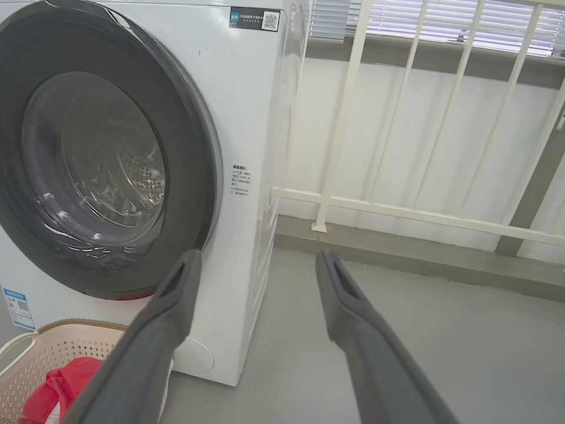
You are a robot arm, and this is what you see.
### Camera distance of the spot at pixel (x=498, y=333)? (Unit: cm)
101.5 centimetres.

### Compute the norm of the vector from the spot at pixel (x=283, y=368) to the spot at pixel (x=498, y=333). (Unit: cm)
78.5 centimetres.

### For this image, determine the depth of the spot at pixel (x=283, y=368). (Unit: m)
0.721 metres.

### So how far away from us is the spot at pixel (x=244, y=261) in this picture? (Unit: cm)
50.8 centimetres.

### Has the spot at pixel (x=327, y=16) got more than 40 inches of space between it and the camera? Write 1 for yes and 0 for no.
1

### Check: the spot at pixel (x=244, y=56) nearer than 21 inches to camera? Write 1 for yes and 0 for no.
1

